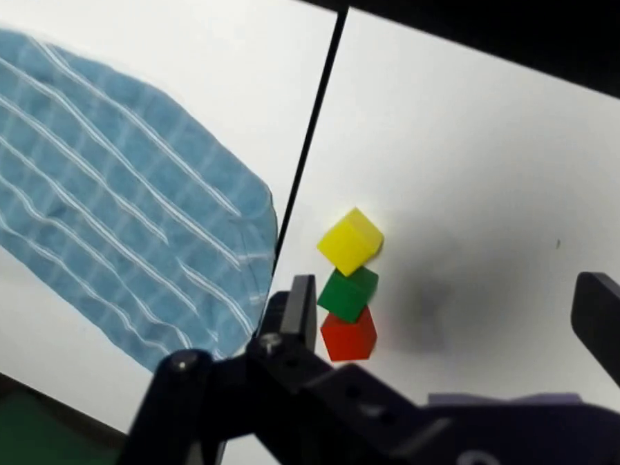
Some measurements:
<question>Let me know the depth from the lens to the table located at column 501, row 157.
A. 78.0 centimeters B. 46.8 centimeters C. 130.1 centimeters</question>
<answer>B.</answer>
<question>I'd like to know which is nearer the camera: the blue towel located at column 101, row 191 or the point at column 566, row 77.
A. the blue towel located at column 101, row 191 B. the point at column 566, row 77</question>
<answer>A.</answer>
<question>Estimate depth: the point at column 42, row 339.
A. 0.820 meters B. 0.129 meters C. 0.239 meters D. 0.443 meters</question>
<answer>A.</answer>
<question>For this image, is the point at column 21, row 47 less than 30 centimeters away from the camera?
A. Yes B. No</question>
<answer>B.</answer>
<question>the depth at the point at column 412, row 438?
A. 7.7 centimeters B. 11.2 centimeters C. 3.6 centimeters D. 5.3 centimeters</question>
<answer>A.</answer>
